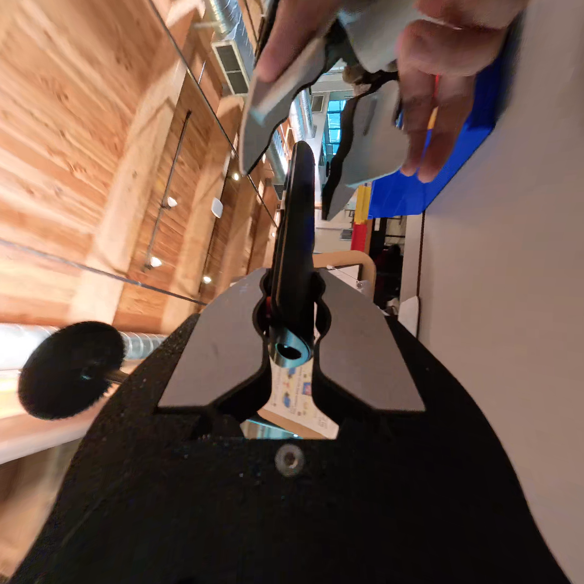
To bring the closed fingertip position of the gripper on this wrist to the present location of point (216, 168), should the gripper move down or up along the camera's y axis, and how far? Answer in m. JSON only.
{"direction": "up", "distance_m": 1.990}

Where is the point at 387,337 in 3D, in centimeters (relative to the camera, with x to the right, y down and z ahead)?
(3.3, 1.5, 8.3)

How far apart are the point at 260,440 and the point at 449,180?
1.377 feet

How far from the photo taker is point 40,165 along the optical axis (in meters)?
2.039

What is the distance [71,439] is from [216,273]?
11.802 feet

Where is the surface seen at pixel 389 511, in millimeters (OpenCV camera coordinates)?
(17, 38, 42)

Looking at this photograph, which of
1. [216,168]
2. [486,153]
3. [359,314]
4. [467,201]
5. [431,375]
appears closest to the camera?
[431,375]

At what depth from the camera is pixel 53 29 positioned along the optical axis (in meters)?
2.006

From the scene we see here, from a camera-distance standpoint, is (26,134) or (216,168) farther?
(216,168)

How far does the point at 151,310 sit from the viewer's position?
11.127 ft

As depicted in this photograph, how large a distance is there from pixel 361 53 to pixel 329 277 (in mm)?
143

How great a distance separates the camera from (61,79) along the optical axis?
2105mm

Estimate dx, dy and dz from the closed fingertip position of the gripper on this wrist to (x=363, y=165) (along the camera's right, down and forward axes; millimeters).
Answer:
(50, -77, 28)

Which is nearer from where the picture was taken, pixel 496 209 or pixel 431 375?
pixel 431 375

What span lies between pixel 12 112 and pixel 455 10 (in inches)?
119.46

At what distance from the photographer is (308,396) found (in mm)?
427

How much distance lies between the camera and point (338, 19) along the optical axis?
5.47 inches

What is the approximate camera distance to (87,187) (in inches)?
94.88

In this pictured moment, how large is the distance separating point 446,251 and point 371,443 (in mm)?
341

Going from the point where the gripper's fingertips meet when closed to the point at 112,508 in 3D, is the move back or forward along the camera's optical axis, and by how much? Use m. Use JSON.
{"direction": "back", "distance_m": 0.100}

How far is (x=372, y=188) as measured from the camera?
0.371 meters

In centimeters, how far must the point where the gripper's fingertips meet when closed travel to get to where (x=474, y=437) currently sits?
10.6

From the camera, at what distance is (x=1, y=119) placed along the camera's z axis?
70.57 inches

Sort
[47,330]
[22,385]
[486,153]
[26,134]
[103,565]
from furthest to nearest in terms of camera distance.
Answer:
[26,134] > [47,330] > [22,385] > [486,153] > [103,565]

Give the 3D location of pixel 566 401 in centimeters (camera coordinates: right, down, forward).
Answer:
(14.1, 5.6, 12.6)

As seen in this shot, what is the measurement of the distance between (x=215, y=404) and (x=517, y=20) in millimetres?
387

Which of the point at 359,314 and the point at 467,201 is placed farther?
the point at 467,201
